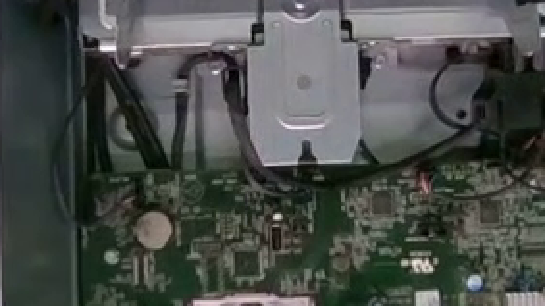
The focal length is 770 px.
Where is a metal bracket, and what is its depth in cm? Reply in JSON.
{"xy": [303, 68], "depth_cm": 33.5}
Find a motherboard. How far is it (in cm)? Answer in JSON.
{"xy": [492, 295], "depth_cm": 41.2}
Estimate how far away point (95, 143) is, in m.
0.425
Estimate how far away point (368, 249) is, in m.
0.412
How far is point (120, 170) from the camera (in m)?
0.428
